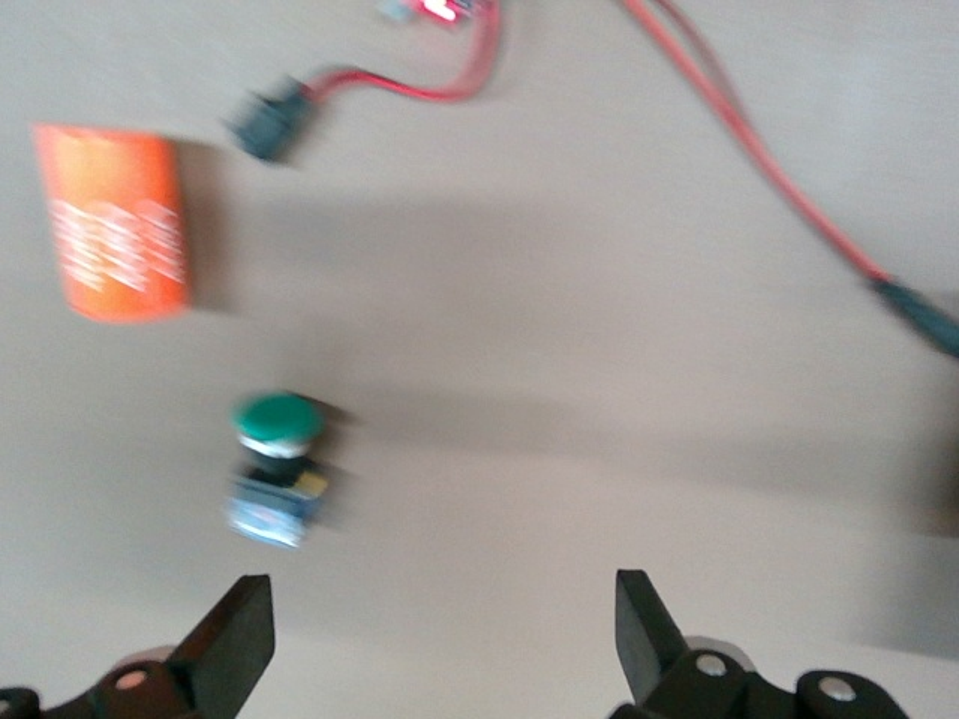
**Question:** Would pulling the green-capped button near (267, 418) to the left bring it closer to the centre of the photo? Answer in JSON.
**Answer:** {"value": "no"}

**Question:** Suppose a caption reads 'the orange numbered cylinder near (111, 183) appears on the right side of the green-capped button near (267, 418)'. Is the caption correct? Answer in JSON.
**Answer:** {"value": "no"}

